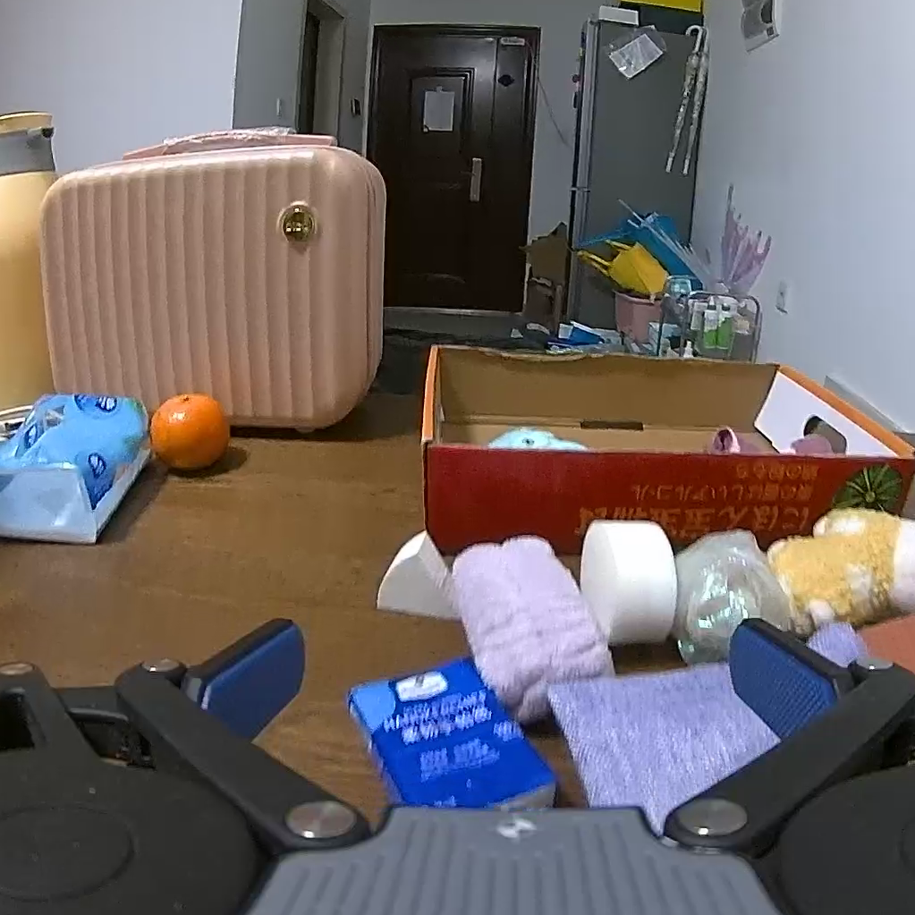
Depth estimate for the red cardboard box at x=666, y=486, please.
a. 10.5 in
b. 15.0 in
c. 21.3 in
b.

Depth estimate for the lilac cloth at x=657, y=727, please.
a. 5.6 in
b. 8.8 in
b.

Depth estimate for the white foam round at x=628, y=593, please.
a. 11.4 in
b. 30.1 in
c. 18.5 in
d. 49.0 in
a.

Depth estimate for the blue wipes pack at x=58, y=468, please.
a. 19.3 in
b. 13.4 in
b.

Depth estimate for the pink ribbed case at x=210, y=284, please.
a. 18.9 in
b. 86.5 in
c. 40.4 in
a.

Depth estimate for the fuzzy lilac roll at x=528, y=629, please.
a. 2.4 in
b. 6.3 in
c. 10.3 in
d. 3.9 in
c.

